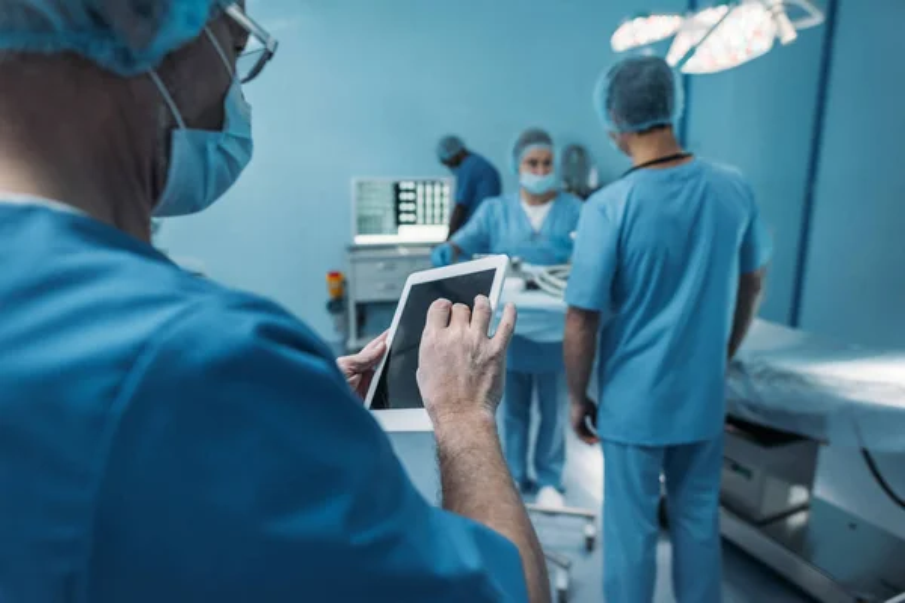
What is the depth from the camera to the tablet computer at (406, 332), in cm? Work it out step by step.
Edges: (466, 261), (406, 432)
True size parallel to the image plane ≈ 23.9 cm
Size in pixels = sqrt((466 - 406)^2 + (432 - 261)^2) = 181 px
Focal length ≈ 610 px
Depth = focal length * true size / size in pixels = 610 * 23.9 / 181 = 80.5 cm
